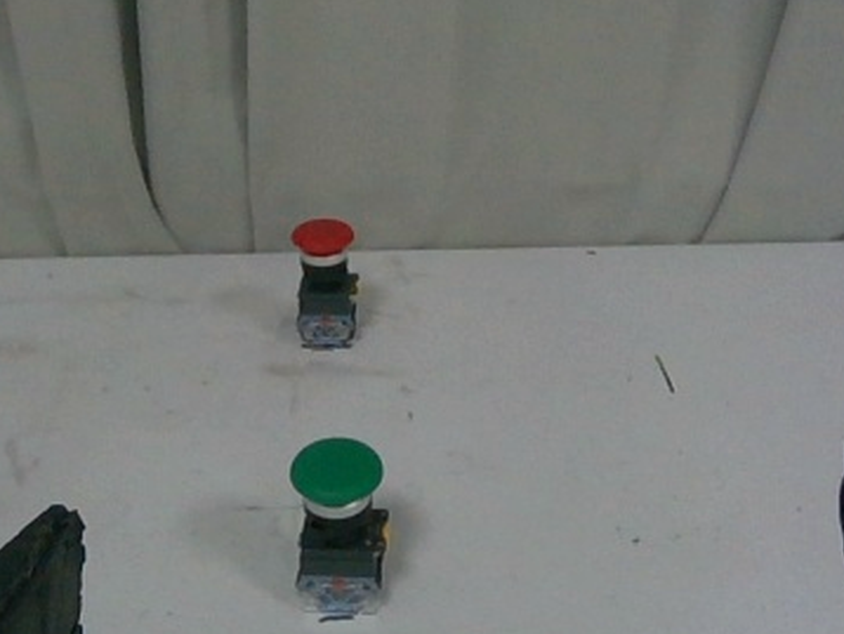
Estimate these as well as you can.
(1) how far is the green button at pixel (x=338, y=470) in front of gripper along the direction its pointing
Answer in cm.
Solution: 22.5
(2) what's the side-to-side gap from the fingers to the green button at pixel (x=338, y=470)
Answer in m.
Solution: left: 0.015
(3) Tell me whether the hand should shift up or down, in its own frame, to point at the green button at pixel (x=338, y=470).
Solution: down
